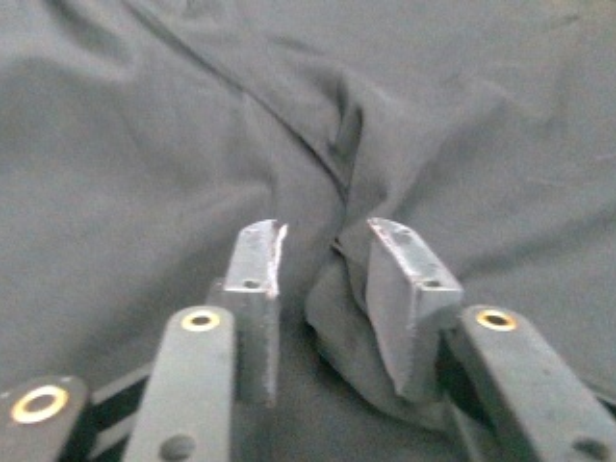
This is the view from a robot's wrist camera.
<question>Does the black cloth at pixel column 66, row 145 sit beyond the 300 millimetres mark from the camera?</question>
<answer>nope</answer>
<question>Does the point at column 116, row 139 sit beyond the 70 millimetres mark from the camera?</question>
<answer>yep</answer>
<question>Does the point at column 547, row 110 sit beyond the 500 millimetres mark from the camera?</question>
<answer>nope</answer>
<question>Does the point at column 131, row 49 sit beyond the 400 millimetres mark from the camera?</question>
<answer>nope</answer>
<question>Does the point at column 493, row 174 sit beyond the 100 millimetres mark from the camera?</question>
<answer>yep</answer>
<question>Does the point at column 20, row 133 sit beyond the 300 millimetres mark from the camera?</question>
<answer>nope</answer>
<question>I want to know how far the point at column 586, row 343 is from the camera.</question>
<answer>roughly 143 millimetres</answer>
